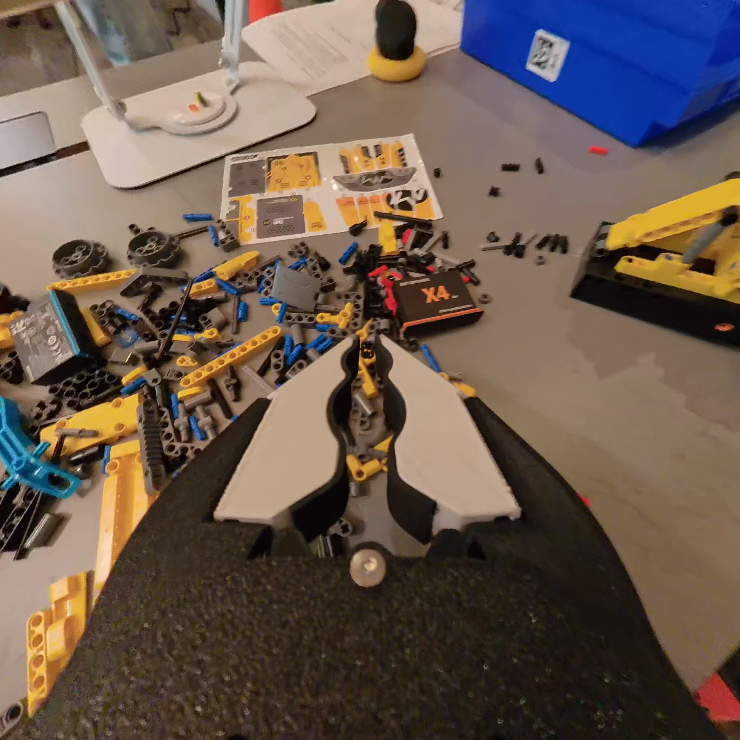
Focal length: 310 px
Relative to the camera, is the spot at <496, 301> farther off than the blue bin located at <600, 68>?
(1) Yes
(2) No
(2) No
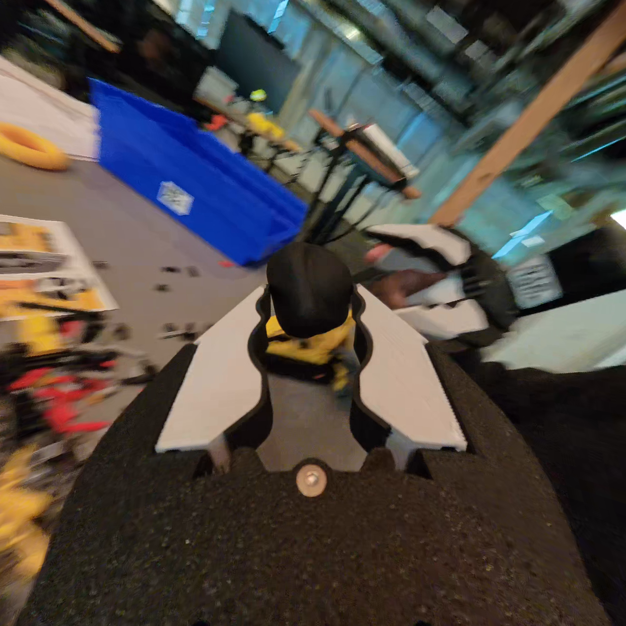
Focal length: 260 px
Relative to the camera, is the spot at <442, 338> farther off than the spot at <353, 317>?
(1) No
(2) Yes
(2) Yes
